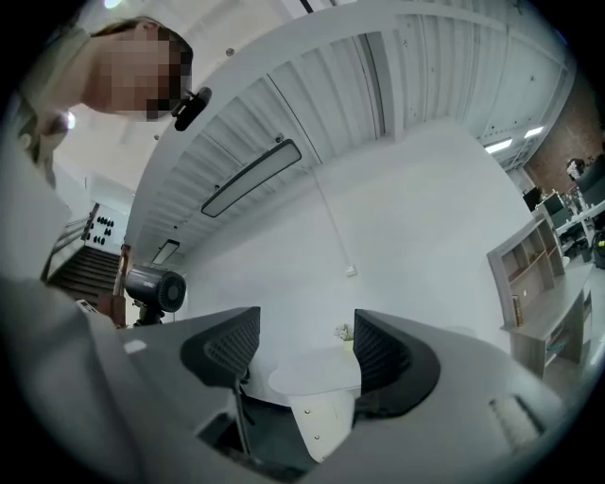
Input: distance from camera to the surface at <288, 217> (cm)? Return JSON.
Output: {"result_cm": 154.1}
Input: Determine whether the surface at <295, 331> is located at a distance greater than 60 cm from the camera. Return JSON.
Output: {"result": true}
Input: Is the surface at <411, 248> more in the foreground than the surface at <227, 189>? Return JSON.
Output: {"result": true}
